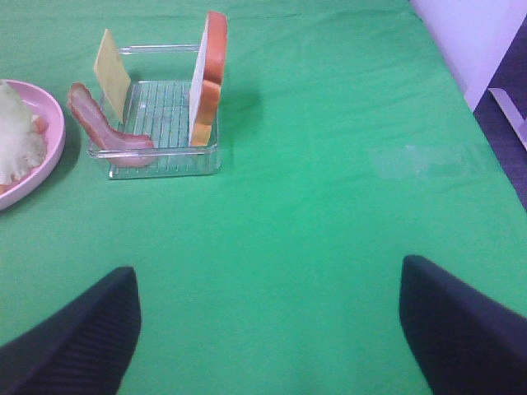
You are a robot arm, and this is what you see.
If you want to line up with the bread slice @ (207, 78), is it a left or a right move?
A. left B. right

A.

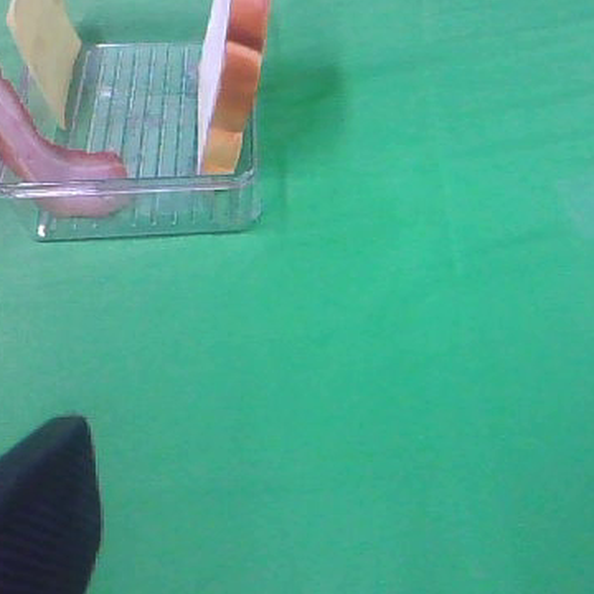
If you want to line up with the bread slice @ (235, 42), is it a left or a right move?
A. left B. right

A.

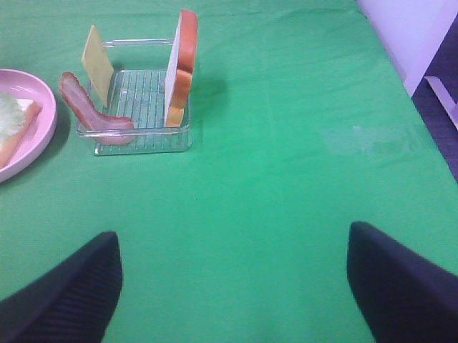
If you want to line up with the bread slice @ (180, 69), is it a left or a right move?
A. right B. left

B.

